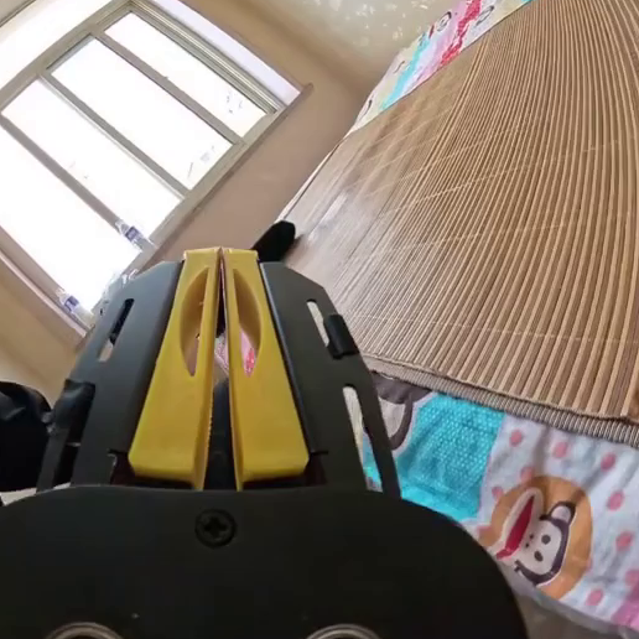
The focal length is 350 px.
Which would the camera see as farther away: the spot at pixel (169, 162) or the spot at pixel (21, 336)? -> The spot at pixel (169, 162).
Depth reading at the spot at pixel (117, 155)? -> 1.43 meters.
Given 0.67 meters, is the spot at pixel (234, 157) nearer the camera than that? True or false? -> False.
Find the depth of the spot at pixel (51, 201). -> 1.30 meters.
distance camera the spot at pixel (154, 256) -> 1.45 meters.
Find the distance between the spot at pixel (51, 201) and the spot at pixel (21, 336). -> 0.71 meters.
